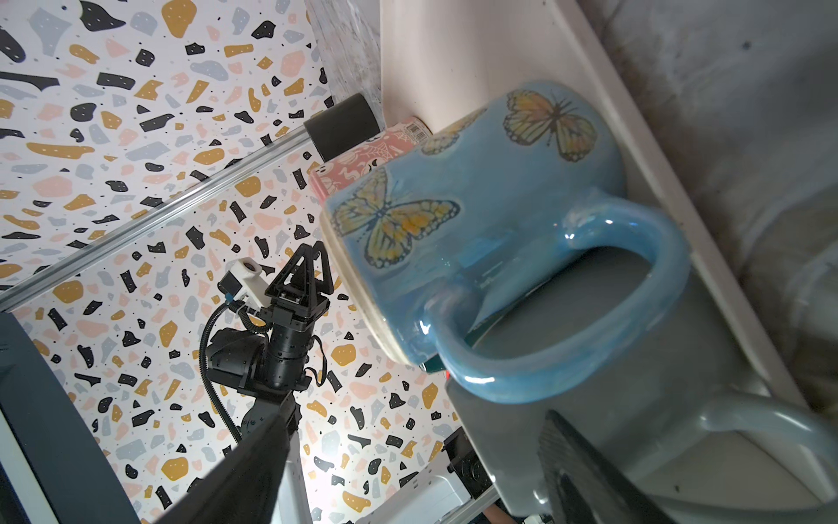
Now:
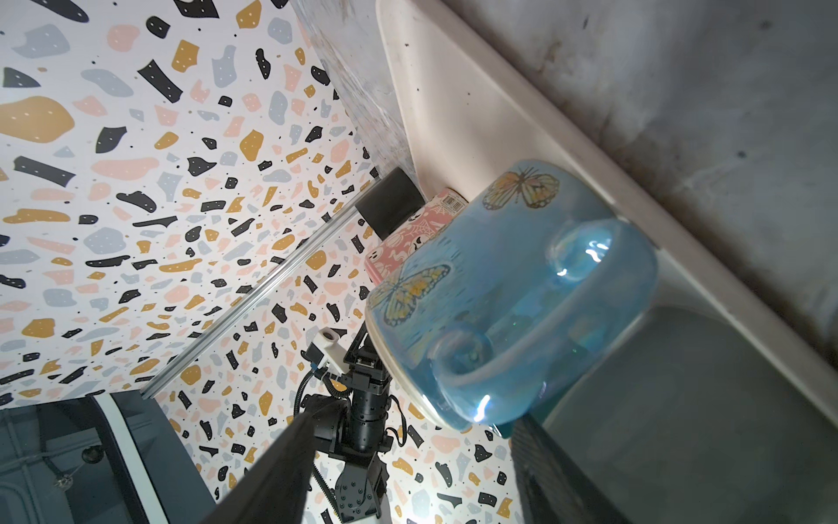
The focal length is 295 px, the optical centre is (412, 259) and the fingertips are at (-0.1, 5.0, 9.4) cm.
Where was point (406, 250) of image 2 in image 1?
[359, 170]
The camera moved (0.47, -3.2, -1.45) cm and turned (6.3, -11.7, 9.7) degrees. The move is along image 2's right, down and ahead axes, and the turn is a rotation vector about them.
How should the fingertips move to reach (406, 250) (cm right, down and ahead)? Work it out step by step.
In image 1: (359, 170)
Lens distortion: small, but non-square pixels can throw off triangulation
Estimated depth ~ 28.6 cm
Right of the camera ~ -0.5 cm
Down from the camera ~ -0.7 cm
Offset = (right, down, depth) - fingertips = (-0.5, -0.7, 28.6) - (-0.1, 5.0, 9.4) = (-0.4, -5.7, 19.2) cm
Between the fingers? no
